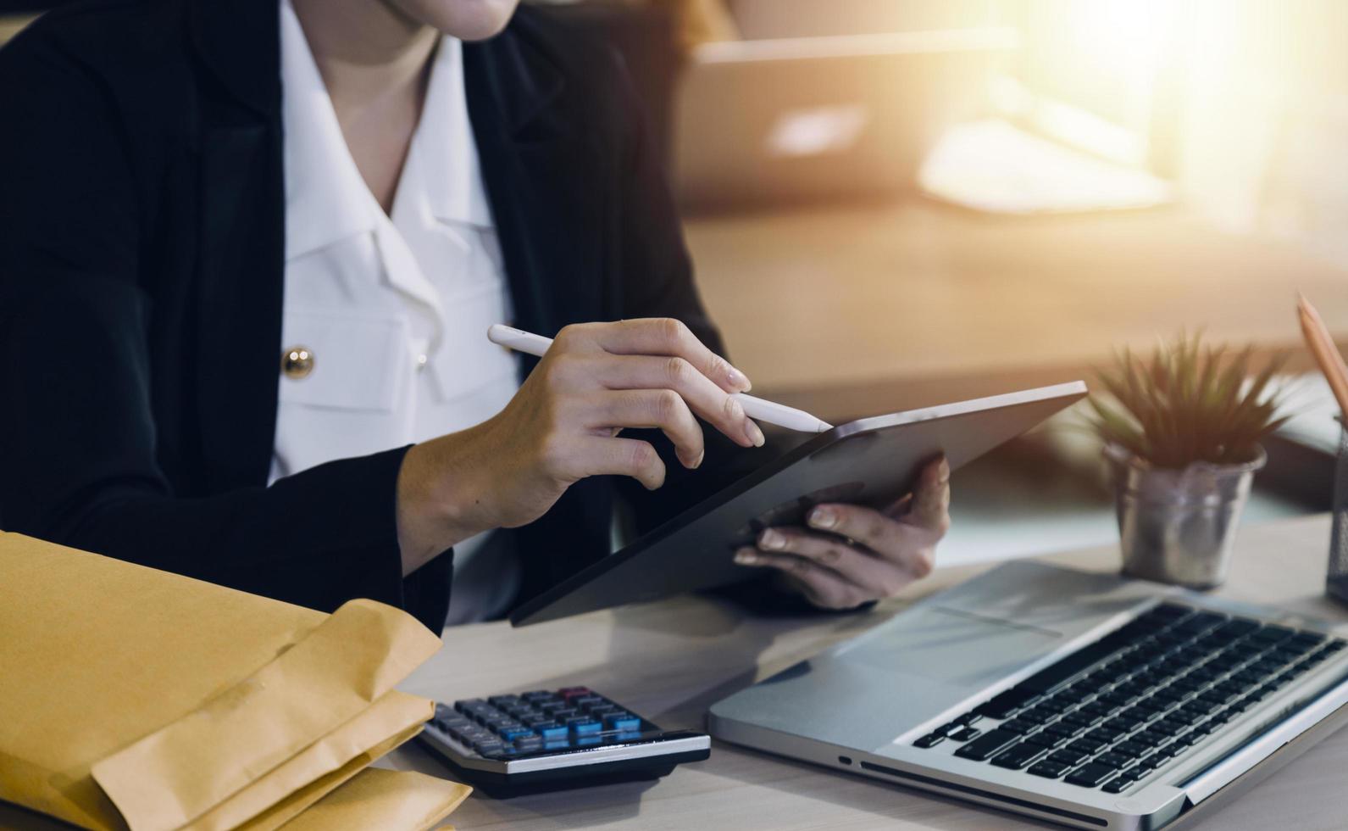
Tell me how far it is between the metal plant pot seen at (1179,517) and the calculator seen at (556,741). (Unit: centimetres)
38.4
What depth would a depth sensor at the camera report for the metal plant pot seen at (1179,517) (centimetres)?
109.9
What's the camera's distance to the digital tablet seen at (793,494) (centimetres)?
93.3
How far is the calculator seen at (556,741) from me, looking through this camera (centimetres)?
87.0
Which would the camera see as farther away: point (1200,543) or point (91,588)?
point (1200,543)
